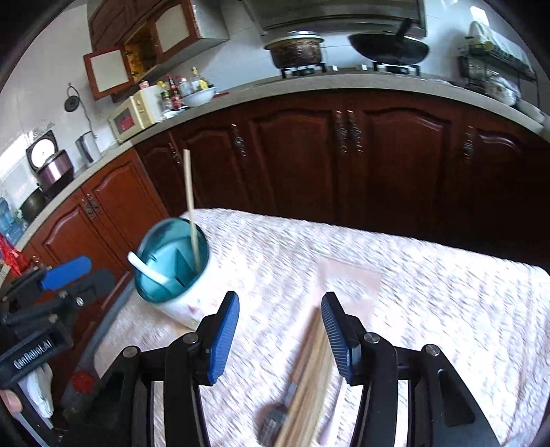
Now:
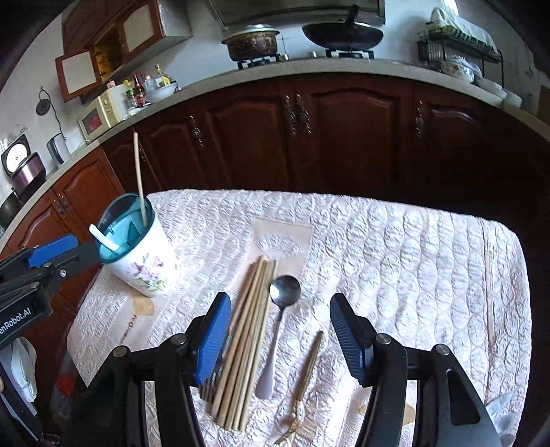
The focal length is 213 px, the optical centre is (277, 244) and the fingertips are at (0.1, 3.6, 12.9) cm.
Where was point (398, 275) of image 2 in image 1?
[457, 325]
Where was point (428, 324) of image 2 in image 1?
[475, 373]
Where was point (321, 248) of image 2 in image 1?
[388, 295]
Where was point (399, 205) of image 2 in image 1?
[463, 253]
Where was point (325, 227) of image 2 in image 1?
[395, 273]
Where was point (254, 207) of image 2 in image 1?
[320, 244]
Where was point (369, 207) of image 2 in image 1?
[438, 255]
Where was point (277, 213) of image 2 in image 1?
[346, 253]
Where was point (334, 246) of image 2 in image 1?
[401, 294]
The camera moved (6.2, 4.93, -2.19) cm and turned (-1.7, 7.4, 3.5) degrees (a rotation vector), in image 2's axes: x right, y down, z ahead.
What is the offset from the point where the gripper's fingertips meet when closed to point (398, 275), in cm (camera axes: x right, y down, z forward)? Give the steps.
In image 1: (457, 325)
Lens distortion: too large to triangulate
Depth ≈ 25.6 cm
Right of the camera ≈ 16.7 cm
Down from the camera ≈ 4.2 cm
From the fingertips = (right, down, depth) - fingertips = (16.7, 4.2, 25.6) - (0.1, 3.6, 12.9) = (16.6, 0.6, 12.7) cm
If I closed now, would that point be between the fingertips? no
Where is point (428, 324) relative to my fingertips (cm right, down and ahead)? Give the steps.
In image 1: (475, 373)
Lens distortion: too large to triangulate
Depth ≈ 20.5 cm
Right of the camera ≈ 19.2 cm
Down from the camera ≈ 10.1 cm
From the fingertips = (right, down, depth) - fingertips = (19.2, 10.1, 20.5) - (0.1, 3.6, 12.9) = (19.1, 6.5, 7.6) cm
If I closed now, would that point be between the fingertips? no
